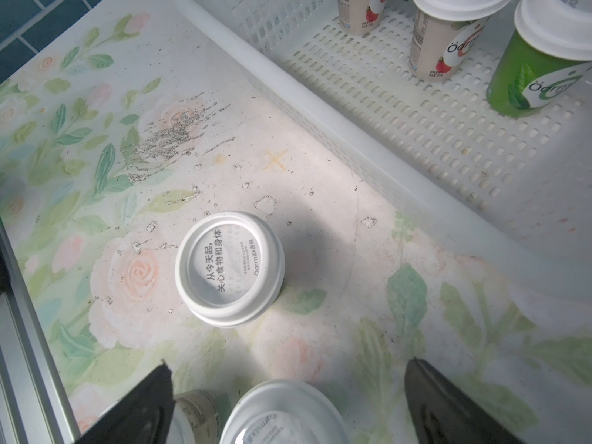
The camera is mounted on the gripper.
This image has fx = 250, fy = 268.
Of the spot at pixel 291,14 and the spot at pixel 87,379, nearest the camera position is the spot at pixel 87,379.
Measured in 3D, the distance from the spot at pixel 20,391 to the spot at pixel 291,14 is 17.5 inches.
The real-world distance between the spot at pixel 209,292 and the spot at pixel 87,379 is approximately 7.0 inches.
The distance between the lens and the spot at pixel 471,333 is 7.5 inches.
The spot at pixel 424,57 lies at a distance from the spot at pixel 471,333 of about 8.8 inches.
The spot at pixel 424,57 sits 9.5 inches from the camera.
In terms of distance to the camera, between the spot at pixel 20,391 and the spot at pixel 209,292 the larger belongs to the spot at pixel 20,391.
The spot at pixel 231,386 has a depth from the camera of 7.9 inches.
